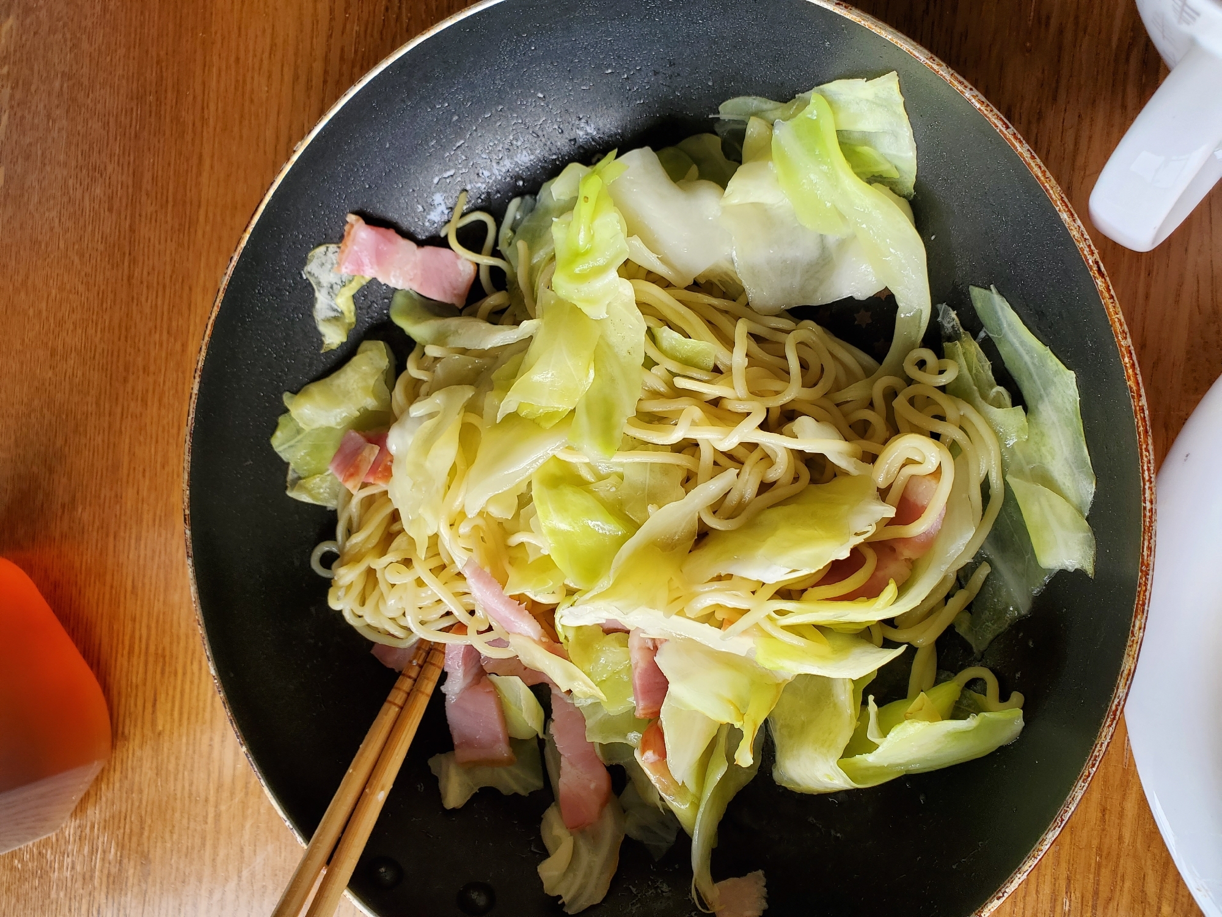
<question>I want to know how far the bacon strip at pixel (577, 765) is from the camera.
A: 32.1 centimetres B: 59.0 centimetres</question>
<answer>A</answer>
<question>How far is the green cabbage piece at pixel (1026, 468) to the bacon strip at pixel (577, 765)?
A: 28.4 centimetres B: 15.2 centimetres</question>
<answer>B</answer>
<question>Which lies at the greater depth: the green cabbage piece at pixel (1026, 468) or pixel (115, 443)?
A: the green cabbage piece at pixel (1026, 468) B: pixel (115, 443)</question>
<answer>B</answer>
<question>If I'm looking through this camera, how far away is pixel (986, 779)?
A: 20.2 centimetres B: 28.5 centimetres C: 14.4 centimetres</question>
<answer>B</answer>
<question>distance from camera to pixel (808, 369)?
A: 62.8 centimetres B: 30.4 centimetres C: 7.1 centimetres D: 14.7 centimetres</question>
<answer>B</answer>
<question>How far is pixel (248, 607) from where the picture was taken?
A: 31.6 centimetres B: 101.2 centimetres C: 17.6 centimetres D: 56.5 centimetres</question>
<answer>A</answer>
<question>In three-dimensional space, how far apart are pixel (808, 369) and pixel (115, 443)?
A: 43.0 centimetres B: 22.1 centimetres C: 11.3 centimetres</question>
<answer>B</answer>
